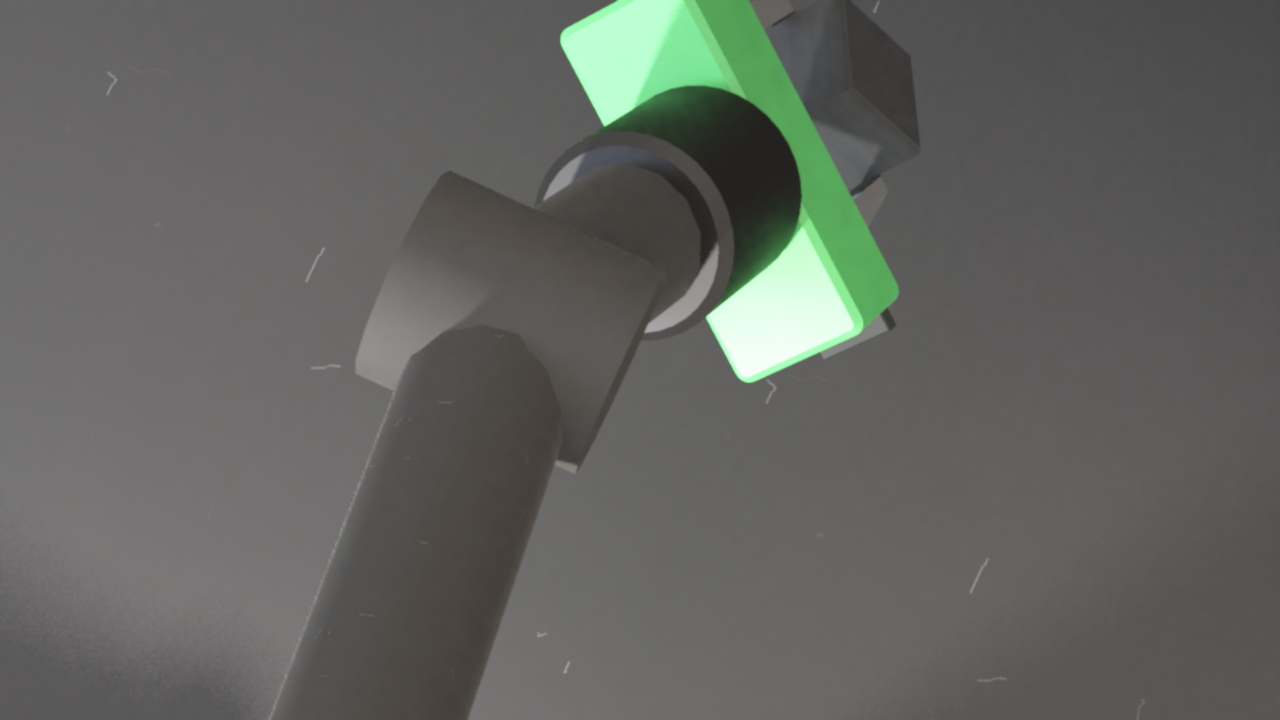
Q1. how far apart the cube at (851, 87) and the surface at (127, 643)
A1. 16.0 in.

Q2. need distance the surface at (435, 209) to the surface at (1121, 10)
A2. 20.8 in.

Q3. Camera distance of the surface at (1121, 10)?
A3. 47.3 in.

Q4. Looking at this photo, what's the depth of the cube at (851, 87)?
A4. 36.1 in.

Q5. Depth to the surface at (435, 209), please.
A5. 28.9 in.

Q6. What distance is the surface at (127, 643) from the camera at?
A6. 46.6 in.

Q7. i need the depth for the surface at (346, 339)
A7. 47.0 in.

